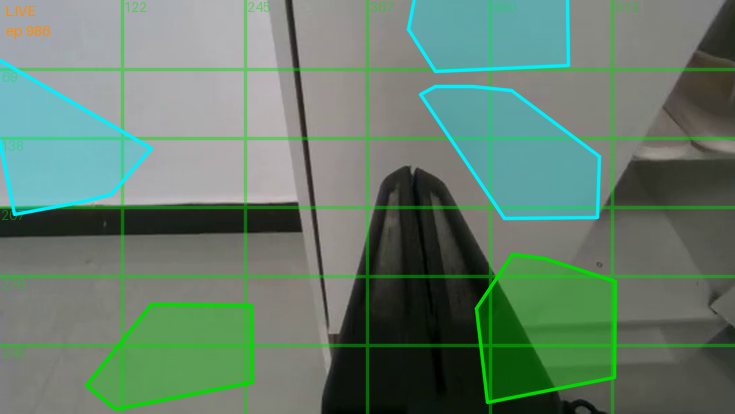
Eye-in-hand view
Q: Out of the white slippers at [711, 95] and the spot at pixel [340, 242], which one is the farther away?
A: The white slippers at [711, 95].
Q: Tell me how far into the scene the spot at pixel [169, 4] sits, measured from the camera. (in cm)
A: 47.2 cm.
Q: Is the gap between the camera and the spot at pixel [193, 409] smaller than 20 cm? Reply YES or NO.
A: NO.
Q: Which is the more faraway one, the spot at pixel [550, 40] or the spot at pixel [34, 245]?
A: The spot at pixel [34, 245].
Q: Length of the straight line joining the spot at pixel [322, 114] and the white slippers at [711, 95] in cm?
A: 40.1 cm.
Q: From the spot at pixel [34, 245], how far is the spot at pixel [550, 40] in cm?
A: 80.2 cm.
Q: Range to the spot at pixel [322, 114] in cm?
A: 25.8 cm.
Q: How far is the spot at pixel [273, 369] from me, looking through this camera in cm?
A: 58.2 cm.
